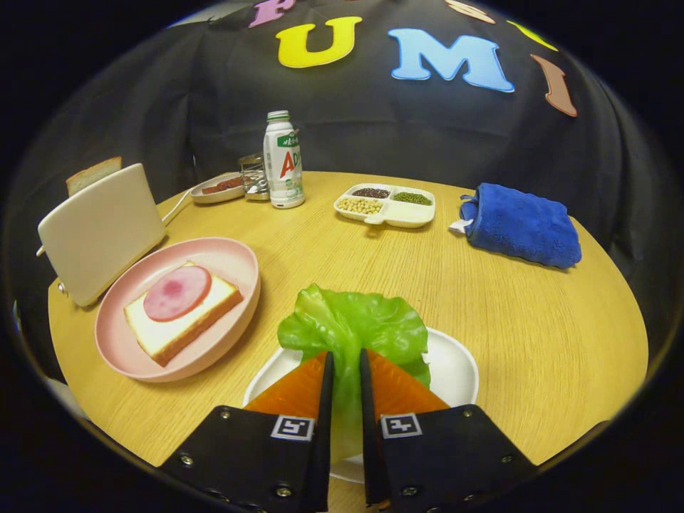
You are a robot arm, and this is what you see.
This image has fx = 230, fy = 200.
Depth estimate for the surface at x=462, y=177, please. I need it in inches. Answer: ~23.1 inches
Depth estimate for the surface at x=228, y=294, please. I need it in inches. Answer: ~8.6 inches
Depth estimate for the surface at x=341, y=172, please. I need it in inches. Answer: ~29.0 inches
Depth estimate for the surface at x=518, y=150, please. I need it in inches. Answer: ~18.4 inches
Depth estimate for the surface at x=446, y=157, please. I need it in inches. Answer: ~23.0 inches
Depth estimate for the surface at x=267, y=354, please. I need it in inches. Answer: ~7.4 inches
